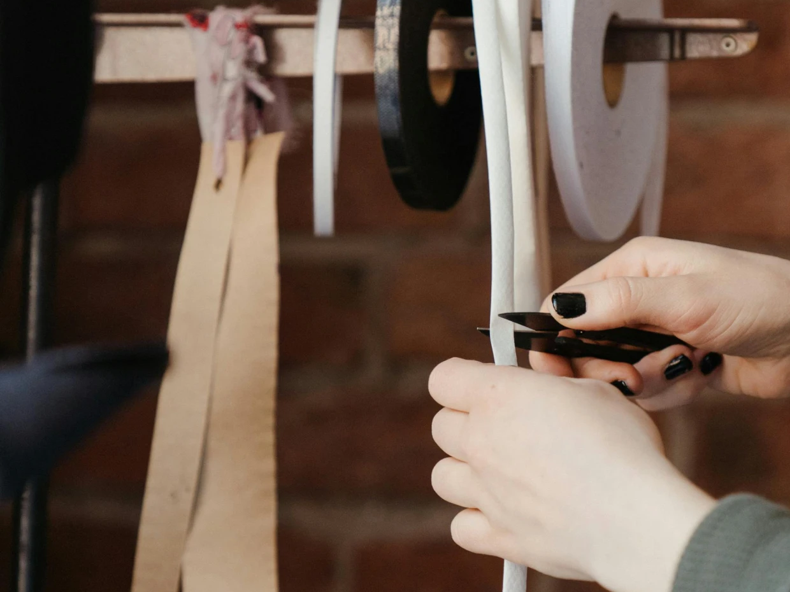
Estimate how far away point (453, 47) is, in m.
1.789
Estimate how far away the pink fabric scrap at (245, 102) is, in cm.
178.0
